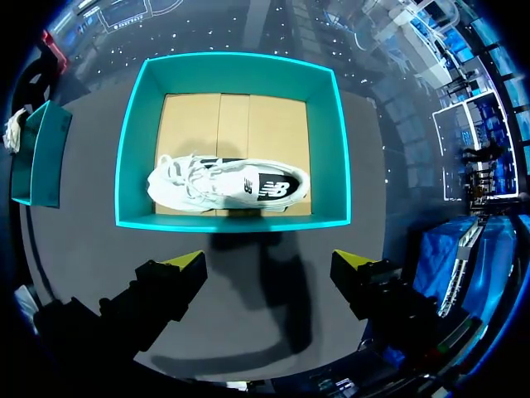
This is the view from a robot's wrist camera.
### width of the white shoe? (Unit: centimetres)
7.9

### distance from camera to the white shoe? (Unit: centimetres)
26.7

